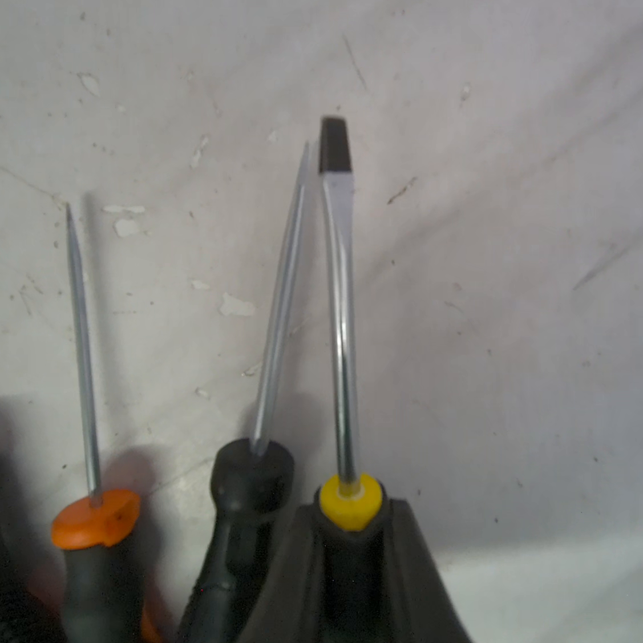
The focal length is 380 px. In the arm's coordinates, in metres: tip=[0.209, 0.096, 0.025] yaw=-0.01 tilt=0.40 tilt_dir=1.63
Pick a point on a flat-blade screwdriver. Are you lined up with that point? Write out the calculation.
Flat-blade screwdriver: pixel (255, 464)
Going straight down, the gripper lands at: (354, 493)
Error right in the image ≈ -0.024 m
Error up in the image ≈ 0.015 m
Image right, in the arm's axes = (cos(yaw), sin(yaw)) = (cos(-0.01), sin(-0.01)) = (1.000, -0.010)
Image up, in the arm's axes = (-sin(yaw), cos(yaw)) = (0.010, 1.000)
Move = error right · image right + error up · image up = -0.024 · (1.000, -0.010) + 0.015 · (0.010, 1.000) = (-0.024, 0.015) m
Goal = tip + move = (0.209, 0.096) + (-0.024, 0.015) = (0.185, 0.111) m
Length of the move = √((-0.024)² + 0.015²) = 0.028 m
Lined up (within 0.02 m)? 0.028 ≥ 0.02, so no
